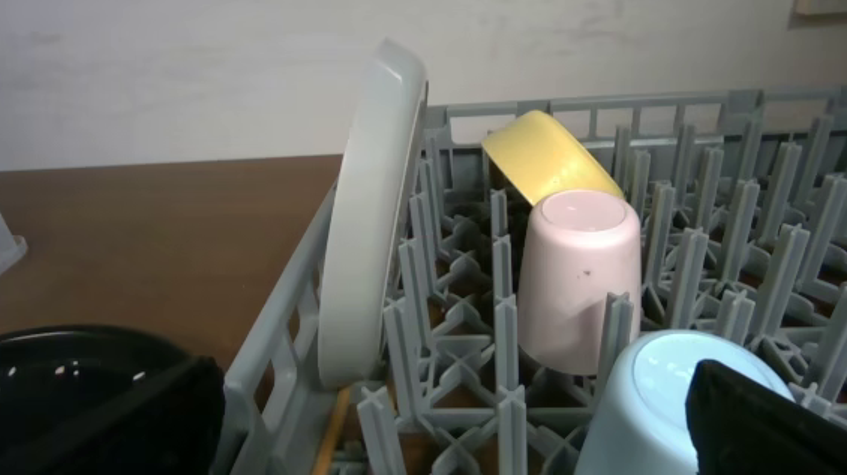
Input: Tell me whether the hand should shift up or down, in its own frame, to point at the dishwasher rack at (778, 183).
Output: Down
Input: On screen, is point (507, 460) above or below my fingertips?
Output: Below
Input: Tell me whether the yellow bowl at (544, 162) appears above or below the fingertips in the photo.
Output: Above
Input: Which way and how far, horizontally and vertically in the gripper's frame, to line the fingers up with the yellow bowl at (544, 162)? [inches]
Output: Right 2.2 in; down 1.3 in
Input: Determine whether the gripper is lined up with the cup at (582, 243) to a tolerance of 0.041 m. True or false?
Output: False
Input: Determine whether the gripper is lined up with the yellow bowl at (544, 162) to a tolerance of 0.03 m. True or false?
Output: False
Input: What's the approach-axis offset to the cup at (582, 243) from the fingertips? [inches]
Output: Around 5.7 in
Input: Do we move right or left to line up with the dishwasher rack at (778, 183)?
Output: Right
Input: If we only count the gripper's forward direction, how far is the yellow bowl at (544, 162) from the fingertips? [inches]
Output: Around 8.6 in
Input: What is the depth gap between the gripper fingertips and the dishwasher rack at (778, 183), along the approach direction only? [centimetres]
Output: Around 27.4 cm
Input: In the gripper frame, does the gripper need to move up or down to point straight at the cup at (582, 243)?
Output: Down
